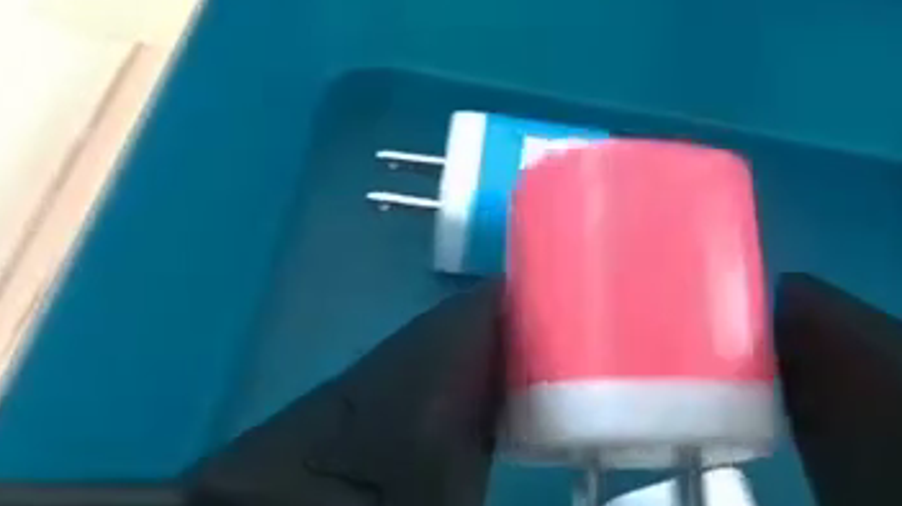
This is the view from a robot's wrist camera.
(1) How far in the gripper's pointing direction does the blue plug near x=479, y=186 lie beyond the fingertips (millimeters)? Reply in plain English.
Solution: The forward distance from the fingertips along the gripper's pointing direction to the blue plug near x=479, y=186 is 83 mm.
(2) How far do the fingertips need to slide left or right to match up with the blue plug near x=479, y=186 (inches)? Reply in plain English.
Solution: The sideways correction needed to align the end effector with the blue plug near x=479, y=186 is 1.3 in to the left.
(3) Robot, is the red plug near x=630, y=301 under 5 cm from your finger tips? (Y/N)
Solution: Y
